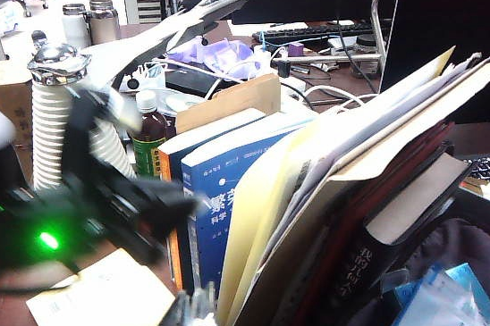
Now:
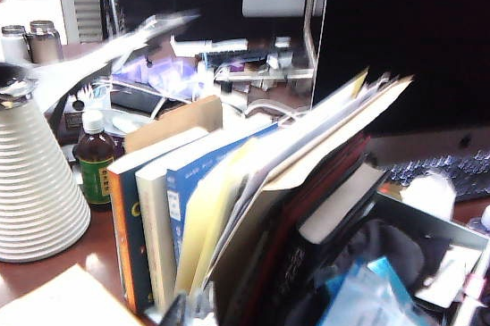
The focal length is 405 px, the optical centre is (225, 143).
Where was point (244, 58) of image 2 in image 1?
[304, 37]
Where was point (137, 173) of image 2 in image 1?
[188, 155]
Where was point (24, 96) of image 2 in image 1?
[78, 72]
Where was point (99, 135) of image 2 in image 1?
[152, 114]
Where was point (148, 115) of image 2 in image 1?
[203, 96]
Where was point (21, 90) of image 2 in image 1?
[74, 66]
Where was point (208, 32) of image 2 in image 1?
[267, 12]
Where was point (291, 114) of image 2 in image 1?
[355, 97]
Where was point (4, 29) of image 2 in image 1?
[64, 7]
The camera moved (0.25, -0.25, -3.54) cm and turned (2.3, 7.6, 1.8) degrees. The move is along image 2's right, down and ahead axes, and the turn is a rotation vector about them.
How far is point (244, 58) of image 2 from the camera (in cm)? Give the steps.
Same point in image 1: (304, 37)
Lens distortion: small
Corrected for the turn = (304, 37) rotated by (-2.3, -7.6, -1.8) degrees = (246, 54)
Disparity in y = 54 − 58 = -4 px, too small to triangulate
Depth by eye ≈ 131.5 cm
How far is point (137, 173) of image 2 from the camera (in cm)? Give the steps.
Same point in image 1: (188, 155)
Lens distortion: small
Corrected for the turn = (188, 155) rotated by (-2.3, -7.6, -1.8) degrees = (133, 174)
Disparity in x = 133 − 137 = -4 px, too small to triangulate
Depth by eye ≈ 43.3 cm
